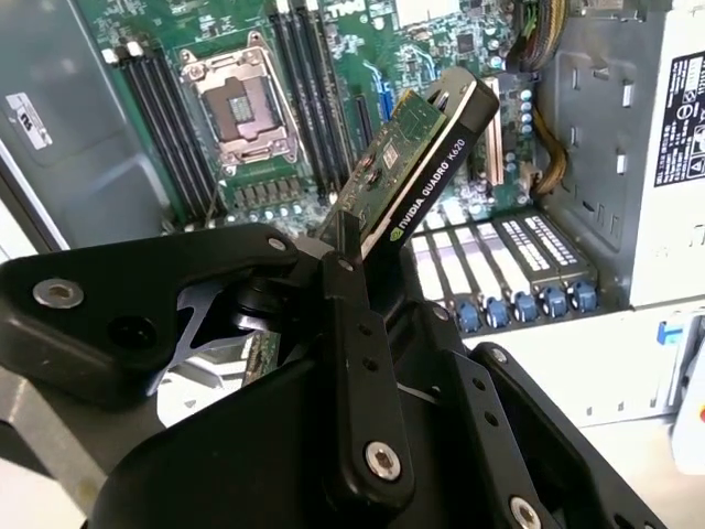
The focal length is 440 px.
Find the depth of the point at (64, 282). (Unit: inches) 2.7 in
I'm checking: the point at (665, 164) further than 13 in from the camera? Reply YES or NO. NO
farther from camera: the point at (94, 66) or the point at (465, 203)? the point at (465, 203)
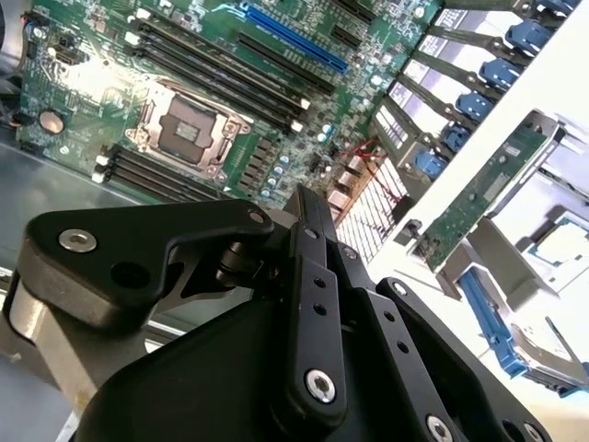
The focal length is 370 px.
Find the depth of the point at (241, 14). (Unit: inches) 11.3 in
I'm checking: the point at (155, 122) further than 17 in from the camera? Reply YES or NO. NO
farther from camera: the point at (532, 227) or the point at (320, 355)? the point at (532, 227)
